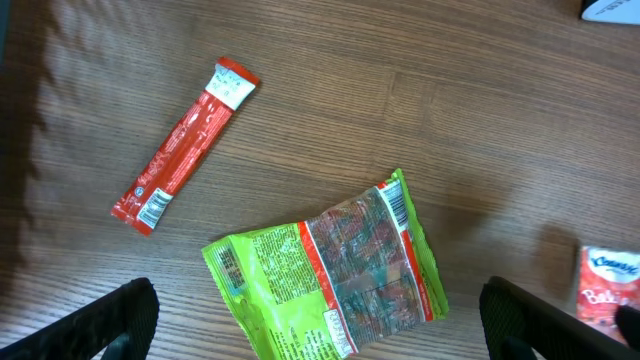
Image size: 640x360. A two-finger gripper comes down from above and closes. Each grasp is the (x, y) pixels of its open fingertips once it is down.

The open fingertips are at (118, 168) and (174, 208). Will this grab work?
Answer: No

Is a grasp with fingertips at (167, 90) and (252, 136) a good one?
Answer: Yes

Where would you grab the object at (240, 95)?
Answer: [[158, 126], [215, 166]]

